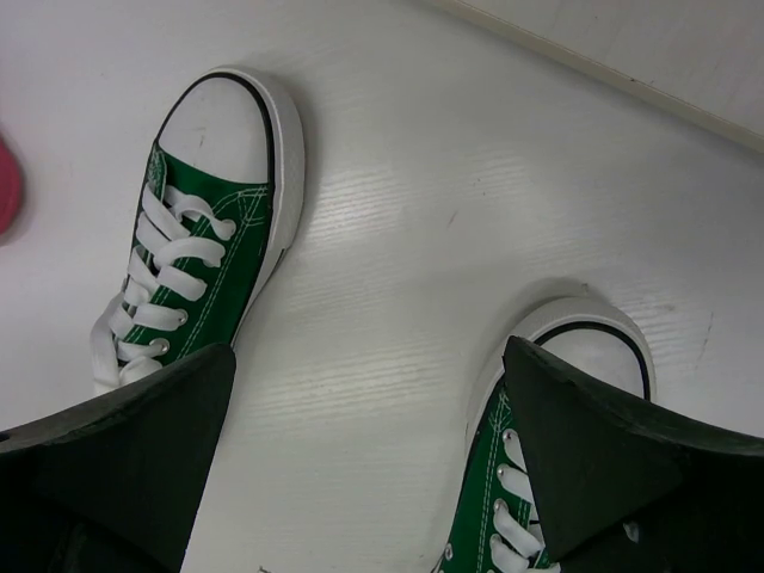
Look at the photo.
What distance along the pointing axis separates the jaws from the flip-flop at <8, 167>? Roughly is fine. 18 centimetres
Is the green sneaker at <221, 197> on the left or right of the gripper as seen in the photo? left
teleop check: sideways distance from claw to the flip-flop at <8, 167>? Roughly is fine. left by 24 centimetres
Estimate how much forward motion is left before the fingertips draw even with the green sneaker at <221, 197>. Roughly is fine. 11 centimetres
